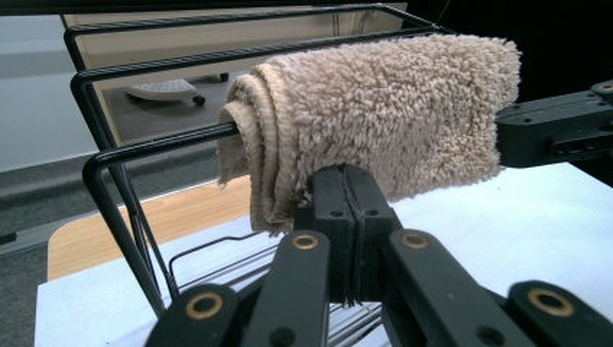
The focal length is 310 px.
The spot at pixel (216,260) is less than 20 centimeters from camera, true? no
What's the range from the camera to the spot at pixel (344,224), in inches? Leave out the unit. 3.0
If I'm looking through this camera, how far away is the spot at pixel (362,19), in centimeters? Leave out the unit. 151.8
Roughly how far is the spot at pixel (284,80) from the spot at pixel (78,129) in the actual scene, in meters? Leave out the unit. 1.376
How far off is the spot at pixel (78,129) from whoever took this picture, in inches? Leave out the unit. 46.6
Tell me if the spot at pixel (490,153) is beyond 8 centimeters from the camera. yes
